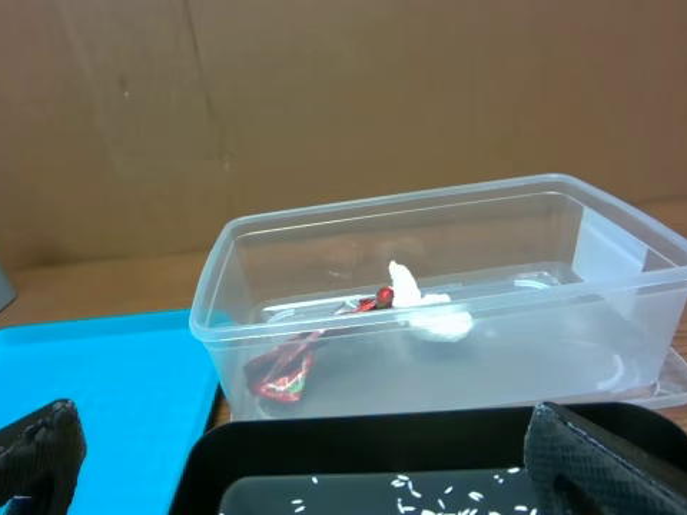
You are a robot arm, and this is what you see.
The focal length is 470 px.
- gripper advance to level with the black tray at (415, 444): 13.4 cm
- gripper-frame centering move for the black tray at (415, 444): right: 6.7 cm, down: 14.7 cm
